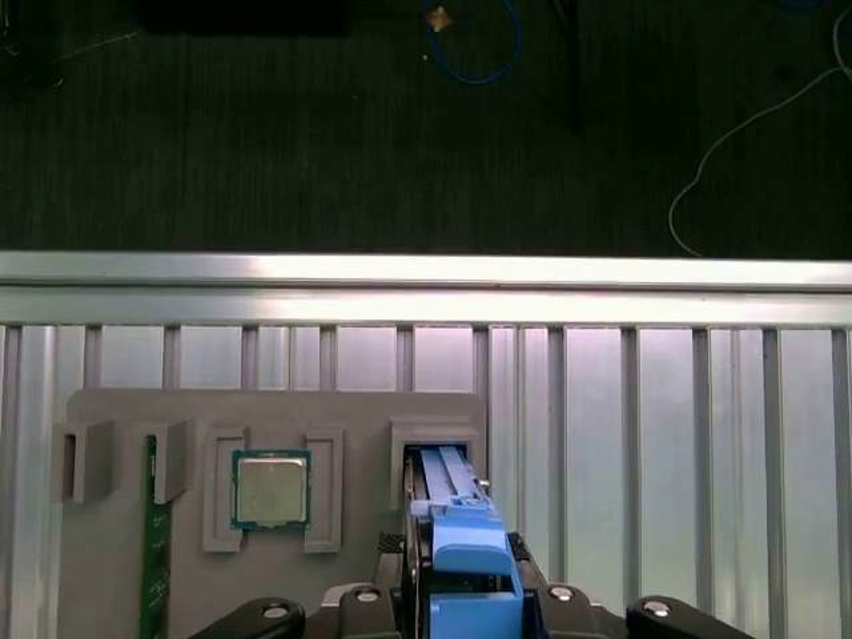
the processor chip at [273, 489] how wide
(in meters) Around 0.036 meters, I'd say.
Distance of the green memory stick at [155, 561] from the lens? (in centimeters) 24.0 centimeters from the camera.
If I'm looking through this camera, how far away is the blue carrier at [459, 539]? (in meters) Maybe 0.119 meters.
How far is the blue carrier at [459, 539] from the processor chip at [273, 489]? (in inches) Best guess: 6.0 inches.
